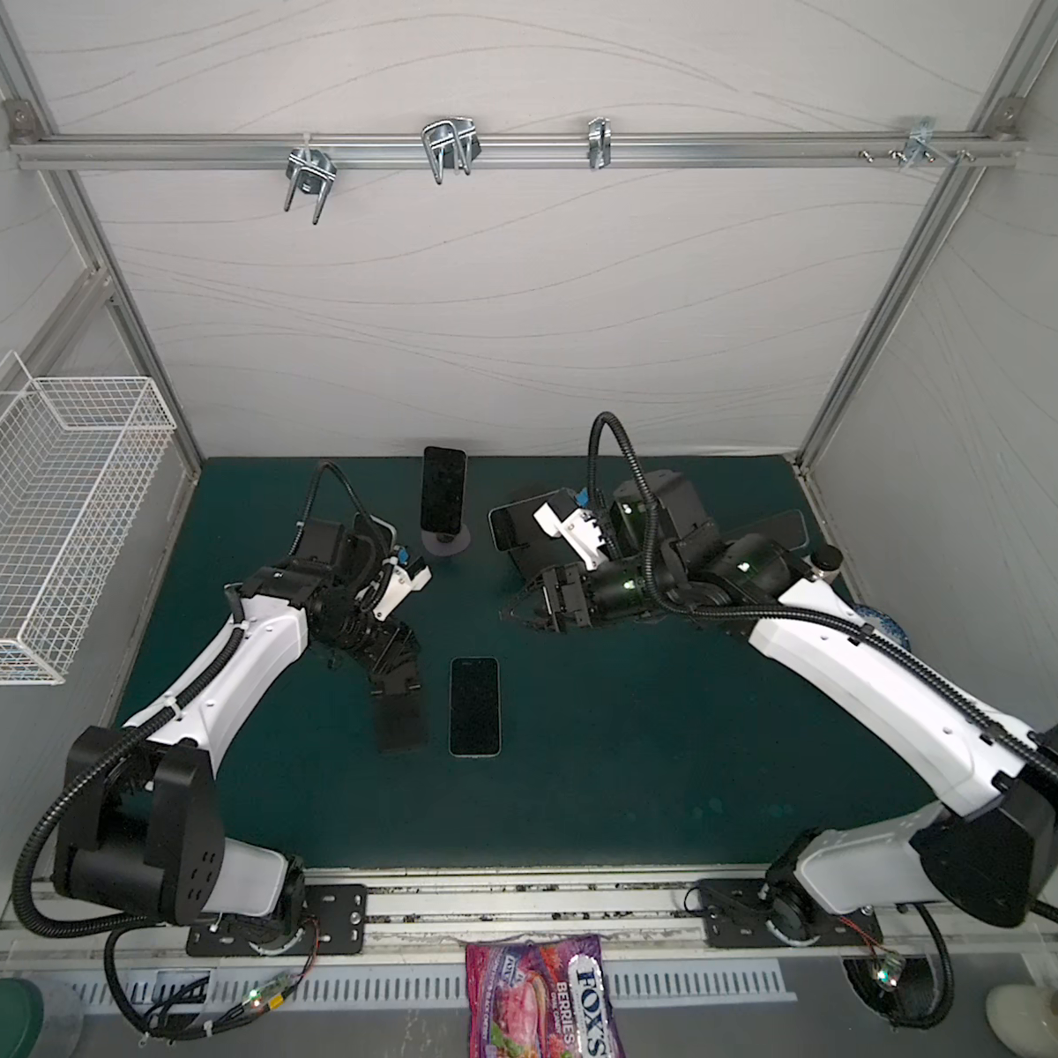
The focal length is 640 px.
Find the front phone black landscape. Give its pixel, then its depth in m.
(479, 715), 0.900 m
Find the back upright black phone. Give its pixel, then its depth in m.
(443, 484), 1.055 m
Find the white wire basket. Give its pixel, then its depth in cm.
(1, 559), 69.9 cm
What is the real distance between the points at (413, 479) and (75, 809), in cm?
69.3
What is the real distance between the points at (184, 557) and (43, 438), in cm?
38.1
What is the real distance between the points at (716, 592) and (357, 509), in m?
0.44
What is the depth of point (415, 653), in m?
0.83
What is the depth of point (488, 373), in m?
1.13
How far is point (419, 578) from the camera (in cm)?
79.6
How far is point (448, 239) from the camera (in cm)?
93.6
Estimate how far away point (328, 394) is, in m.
1.16
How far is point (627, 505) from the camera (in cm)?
57.3
